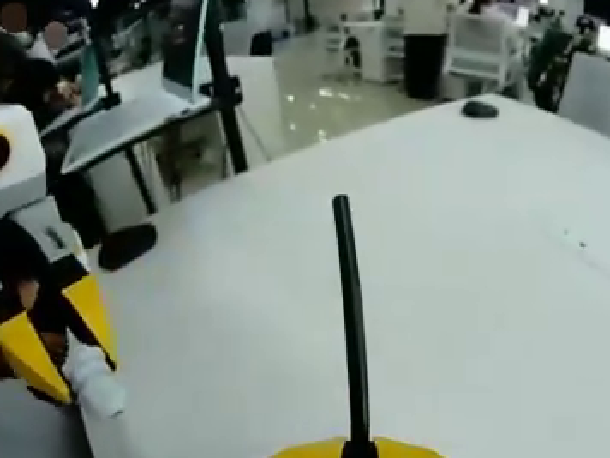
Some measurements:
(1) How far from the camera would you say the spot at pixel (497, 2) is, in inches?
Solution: 94.5 in
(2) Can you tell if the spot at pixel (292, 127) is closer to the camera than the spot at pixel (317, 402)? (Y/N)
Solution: N
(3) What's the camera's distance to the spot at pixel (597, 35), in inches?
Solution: 82.8 in
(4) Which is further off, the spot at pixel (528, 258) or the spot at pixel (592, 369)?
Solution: the spot at pixel (528, 258)
